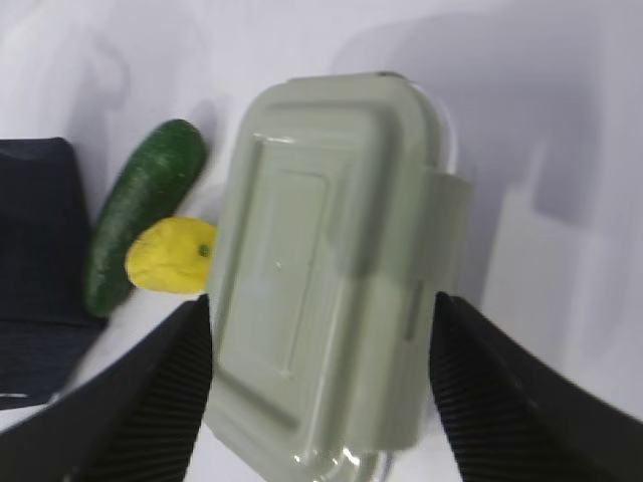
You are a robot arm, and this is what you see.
### After a vertical flip (top swapped with bottom), which half of the image would the lemon be in, right or left?
Left.

### Which side edge of the image, left or right, would the lemon reach first if pushed sideways along the shortest route out?
Left.

### Is it false that the cucumber sits right of the photo's centre?
Yes.

